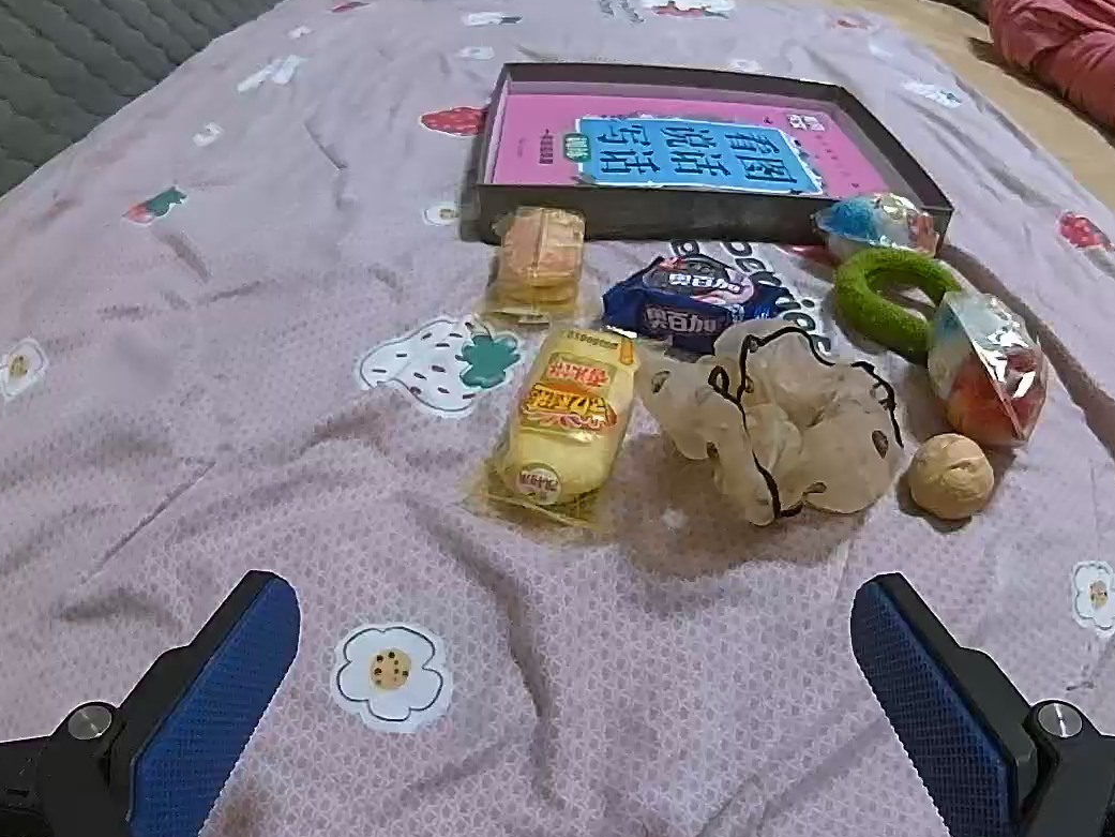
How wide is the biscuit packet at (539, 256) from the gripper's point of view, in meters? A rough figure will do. about 0.04 m
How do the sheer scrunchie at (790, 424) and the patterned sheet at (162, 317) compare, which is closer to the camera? the sheer scrunchie
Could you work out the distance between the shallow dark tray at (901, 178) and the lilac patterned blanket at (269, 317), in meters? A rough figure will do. about 0.43 m
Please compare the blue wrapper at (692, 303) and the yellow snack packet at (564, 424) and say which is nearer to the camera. the yellow snack packet
